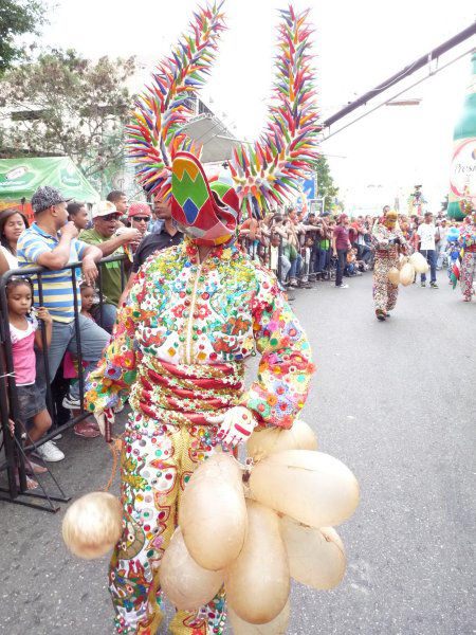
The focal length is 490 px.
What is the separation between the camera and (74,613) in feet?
7.25

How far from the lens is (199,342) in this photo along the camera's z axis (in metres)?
1.71

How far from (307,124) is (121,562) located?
170cm

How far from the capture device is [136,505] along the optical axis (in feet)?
5.58

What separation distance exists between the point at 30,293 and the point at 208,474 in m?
2.22

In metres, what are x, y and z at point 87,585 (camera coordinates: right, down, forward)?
(-0.73, 1.31, 2.38)

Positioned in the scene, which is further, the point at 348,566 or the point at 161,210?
the point at 161,210

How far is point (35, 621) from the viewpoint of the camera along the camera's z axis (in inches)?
85.0

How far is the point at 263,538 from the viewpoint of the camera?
1372 mm

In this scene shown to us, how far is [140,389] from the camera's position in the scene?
186 centimetres

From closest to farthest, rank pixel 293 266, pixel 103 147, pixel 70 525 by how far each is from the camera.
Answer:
pixel 70 525
pixel 293 266
pixel 103 147

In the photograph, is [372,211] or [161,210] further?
[372,211]

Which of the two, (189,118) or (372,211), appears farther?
(372,211)

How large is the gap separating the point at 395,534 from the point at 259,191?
212 centimetres

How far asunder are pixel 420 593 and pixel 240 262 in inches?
72.1

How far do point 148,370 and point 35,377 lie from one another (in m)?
1.81

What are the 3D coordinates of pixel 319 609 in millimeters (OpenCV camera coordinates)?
(379, 1349, 2264)

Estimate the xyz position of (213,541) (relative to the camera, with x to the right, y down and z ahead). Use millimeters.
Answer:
(-63, 571, 1249)

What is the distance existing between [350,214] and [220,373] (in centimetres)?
3561

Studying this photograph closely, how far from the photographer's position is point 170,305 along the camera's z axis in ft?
5.76

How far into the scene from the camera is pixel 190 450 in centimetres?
174

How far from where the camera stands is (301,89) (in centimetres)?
178

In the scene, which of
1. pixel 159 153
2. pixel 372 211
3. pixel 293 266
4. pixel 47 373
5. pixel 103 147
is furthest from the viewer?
pixel 372 211
